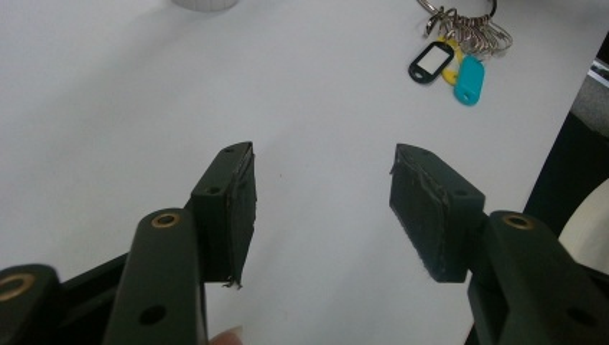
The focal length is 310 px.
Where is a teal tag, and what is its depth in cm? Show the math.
Location: (468, 88)
Endpoints: (458, 77), (482, 84)
Apparent size = √((482 - 458)² + (84 - 77)²) = 25 px
Physical size ≈ 2.0 cm
Depth = focal length × physical size / apparent size = 310 × 2.0 / 25 = 24.8 cm
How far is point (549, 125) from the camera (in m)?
0.247
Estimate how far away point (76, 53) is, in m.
0.191
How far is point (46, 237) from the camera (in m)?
0.150
